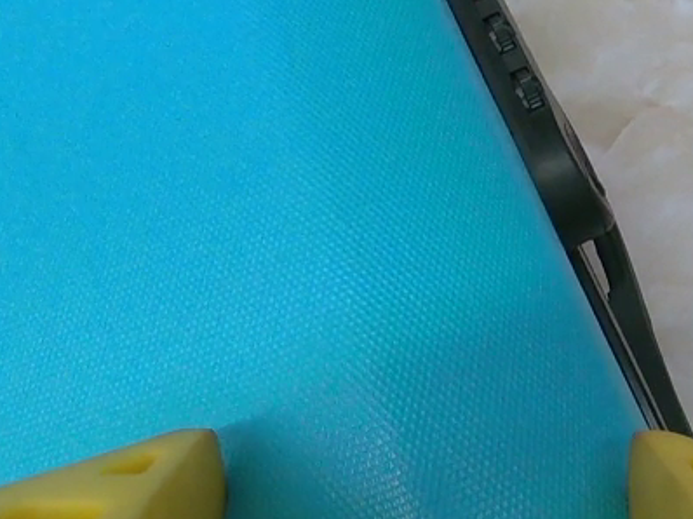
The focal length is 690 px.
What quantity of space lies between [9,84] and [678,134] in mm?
257

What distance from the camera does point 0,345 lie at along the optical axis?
117 mm

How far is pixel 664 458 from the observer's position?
80mm

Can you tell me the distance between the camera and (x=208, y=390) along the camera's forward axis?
10.2 cm

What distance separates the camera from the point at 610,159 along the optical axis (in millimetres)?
294

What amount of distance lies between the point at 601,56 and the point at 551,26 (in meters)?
0.031

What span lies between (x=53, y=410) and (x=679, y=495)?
3.49 inches

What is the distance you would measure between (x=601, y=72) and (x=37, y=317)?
272 millimetres

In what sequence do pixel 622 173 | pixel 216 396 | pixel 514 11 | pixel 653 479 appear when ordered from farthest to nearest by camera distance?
1. pixel 514 11
2. pixel 622 173
3. pixel 216 396
4. pixel 653 479

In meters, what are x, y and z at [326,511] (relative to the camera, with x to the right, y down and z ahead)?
(-0.002, 0.033, 0.093)

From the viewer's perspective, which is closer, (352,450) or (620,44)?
(352,450)

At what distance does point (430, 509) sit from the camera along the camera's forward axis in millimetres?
89

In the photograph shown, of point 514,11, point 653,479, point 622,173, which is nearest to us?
point 653,479

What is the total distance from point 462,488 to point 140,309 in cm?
5.7

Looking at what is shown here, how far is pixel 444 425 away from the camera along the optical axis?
92 mm

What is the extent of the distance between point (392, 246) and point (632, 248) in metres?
0.210

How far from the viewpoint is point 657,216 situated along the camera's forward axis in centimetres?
28.0

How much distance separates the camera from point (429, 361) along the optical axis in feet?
0.315

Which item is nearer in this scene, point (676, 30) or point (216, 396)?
point (216, 396)

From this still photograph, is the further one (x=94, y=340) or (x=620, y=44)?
(x=620, y=44)

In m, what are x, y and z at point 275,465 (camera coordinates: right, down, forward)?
(-0.009, 0.028, 0.096)

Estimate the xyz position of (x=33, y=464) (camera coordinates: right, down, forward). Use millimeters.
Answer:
(-46, 30, 108)

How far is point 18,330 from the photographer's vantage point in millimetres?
117
